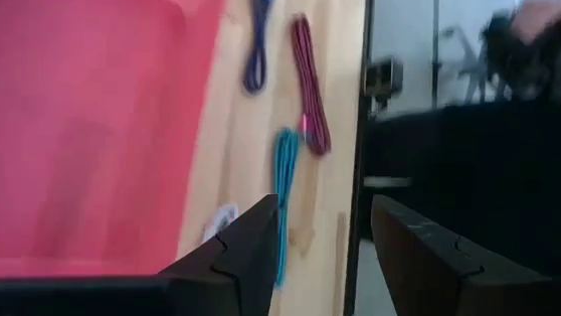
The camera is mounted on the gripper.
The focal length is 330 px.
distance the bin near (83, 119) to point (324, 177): 0.23 meters
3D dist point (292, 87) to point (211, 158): 0.12 meters
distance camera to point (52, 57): 0.23 meters
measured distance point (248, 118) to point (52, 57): 0.16 meters
